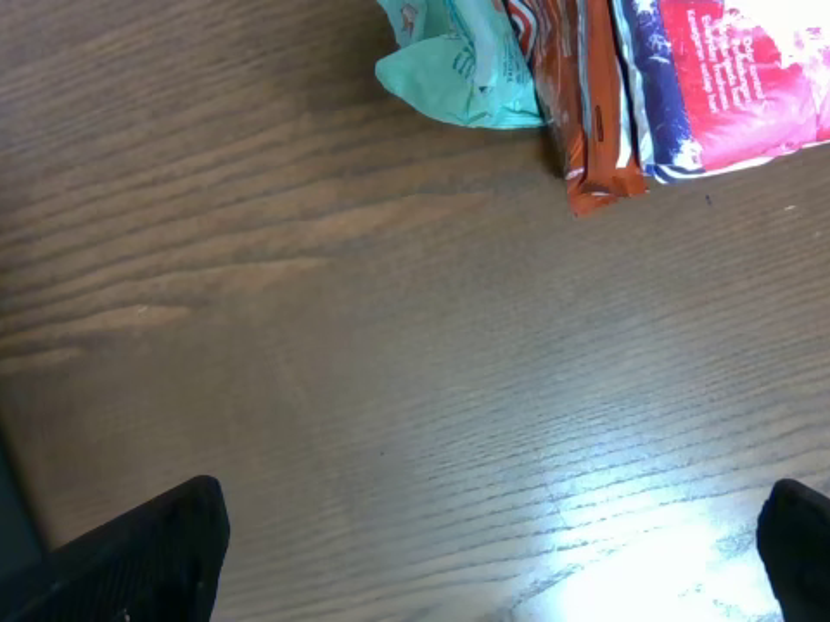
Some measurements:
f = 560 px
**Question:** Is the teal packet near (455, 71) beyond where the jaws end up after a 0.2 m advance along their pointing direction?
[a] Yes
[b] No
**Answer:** b

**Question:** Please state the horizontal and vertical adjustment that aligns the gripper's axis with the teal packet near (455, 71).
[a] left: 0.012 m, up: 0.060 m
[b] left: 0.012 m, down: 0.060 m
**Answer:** a

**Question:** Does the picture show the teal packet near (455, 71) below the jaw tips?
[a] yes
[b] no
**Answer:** b

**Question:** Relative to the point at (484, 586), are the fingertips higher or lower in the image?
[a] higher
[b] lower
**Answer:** a

